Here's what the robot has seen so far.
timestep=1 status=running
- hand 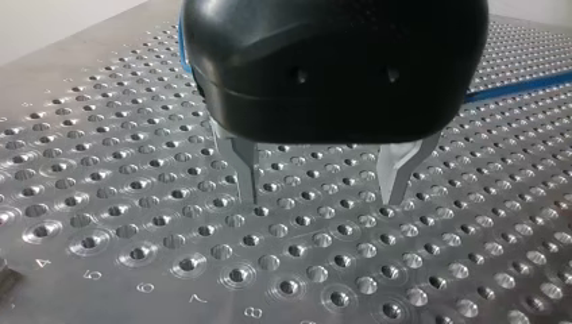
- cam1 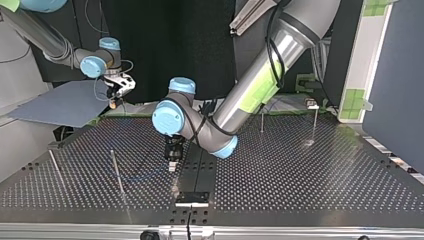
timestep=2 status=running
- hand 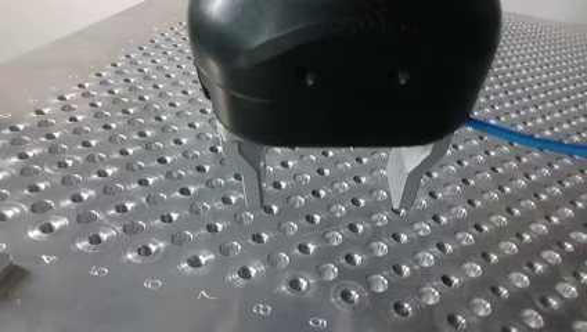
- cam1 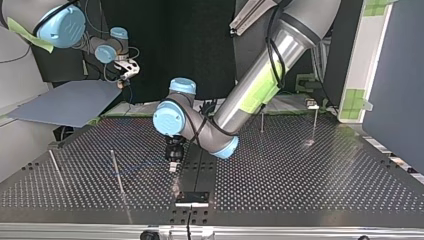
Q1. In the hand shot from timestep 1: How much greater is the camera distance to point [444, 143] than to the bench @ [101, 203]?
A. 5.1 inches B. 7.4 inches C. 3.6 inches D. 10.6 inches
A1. C

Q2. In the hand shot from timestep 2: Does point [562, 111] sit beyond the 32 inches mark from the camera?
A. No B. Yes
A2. A

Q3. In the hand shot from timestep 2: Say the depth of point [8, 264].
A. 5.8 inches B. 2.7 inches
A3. A

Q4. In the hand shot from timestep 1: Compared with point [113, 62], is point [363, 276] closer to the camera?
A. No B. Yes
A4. B

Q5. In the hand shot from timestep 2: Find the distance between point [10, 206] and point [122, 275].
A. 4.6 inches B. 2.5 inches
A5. B

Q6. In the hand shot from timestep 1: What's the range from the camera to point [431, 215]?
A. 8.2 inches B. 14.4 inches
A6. A

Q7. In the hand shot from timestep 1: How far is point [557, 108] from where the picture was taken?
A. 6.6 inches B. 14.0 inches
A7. B

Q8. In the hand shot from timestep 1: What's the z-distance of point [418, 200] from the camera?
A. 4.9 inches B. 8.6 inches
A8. B

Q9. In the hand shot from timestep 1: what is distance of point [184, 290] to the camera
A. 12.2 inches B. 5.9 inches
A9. B

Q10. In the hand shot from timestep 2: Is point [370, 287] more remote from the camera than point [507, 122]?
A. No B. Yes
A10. A

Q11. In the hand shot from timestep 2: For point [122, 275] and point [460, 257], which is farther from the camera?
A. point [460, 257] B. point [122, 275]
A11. A

